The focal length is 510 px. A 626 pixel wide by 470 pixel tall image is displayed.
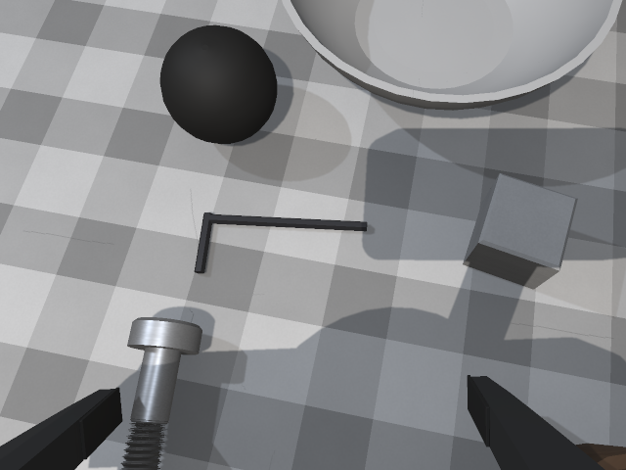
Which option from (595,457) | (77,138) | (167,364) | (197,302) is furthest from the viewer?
(77,138)

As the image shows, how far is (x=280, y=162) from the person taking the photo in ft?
0.68

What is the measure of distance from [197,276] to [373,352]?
2.78 inches

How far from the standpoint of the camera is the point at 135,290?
0.630ft

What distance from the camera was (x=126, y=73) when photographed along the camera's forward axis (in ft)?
0.74

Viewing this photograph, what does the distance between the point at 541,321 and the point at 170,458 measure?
0.14 metres

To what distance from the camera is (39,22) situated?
0.24 m

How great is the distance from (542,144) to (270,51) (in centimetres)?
12.2

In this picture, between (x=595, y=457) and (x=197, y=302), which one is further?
(x=197, y=302)

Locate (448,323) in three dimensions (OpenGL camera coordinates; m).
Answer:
(0.049, -0.032, -0.179)

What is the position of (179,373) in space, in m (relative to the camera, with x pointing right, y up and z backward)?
(-0.046, -0.048, -0.181)

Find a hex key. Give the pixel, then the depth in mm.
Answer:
[264,221], 194 mm

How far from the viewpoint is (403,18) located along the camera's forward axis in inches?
8.74

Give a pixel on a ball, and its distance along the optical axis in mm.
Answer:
(218,84), 174 mm

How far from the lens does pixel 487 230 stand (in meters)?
0.16

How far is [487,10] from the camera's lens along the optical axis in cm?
22.1

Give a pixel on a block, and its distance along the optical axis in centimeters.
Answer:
[520,232], 16.1 centimeters

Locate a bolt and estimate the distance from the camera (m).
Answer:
(156, 384), 0.163 m

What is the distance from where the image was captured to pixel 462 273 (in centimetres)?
18.5

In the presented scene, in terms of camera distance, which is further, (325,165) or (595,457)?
(325,165)

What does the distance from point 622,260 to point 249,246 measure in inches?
5.50
